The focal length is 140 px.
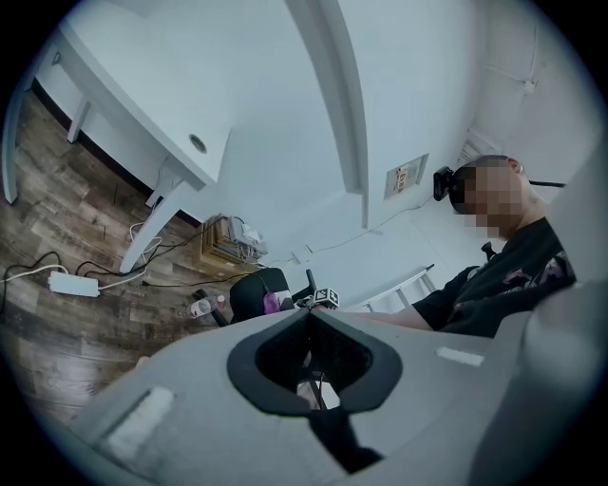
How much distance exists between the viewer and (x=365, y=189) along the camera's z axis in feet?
3.951

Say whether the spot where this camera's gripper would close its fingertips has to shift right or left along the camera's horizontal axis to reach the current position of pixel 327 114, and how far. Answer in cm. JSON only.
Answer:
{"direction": "right", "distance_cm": 12.1}

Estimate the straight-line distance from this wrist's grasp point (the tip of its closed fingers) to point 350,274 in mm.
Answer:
1648

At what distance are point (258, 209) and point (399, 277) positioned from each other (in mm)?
1630

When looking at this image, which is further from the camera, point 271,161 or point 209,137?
point 271,161

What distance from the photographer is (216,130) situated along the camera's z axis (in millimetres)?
428

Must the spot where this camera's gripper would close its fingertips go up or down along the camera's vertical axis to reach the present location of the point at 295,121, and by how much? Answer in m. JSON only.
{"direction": "up", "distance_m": 0.726}

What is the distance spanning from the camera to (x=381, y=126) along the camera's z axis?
0.709 m

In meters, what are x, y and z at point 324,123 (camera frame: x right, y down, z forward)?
(0.116, -0.706, 0.741)

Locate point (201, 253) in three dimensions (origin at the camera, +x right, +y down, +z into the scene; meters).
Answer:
(-0.722, 0.105, 0.876)

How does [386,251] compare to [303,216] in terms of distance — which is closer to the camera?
[303,216]

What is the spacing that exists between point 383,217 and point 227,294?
1859 millimetres

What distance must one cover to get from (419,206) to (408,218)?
305 millimetres

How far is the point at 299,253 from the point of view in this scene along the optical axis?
5.724 ft

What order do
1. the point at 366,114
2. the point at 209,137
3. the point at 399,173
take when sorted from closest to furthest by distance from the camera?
the point at 209,137 → the point at 366,114 → the point at 399,173

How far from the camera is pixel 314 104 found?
633 millimetres

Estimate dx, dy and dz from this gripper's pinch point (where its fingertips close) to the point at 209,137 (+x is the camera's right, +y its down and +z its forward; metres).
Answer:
(-0.317, -0.382, 0.245)

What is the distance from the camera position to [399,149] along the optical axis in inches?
35.23

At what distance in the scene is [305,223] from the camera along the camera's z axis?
1.436 meters

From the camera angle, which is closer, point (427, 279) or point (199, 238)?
point (199, 238)

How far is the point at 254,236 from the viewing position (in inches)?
44.51

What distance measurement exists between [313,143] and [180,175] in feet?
2.678

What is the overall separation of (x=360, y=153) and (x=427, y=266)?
1.473 m

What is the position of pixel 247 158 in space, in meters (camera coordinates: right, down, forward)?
(-0.356, -0.492, 0.785)

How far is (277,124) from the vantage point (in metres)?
0.679

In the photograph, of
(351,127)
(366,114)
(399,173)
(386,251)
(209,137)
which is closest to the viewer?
(209,137)

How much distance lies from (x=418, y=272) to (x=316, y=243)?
4.105 ft
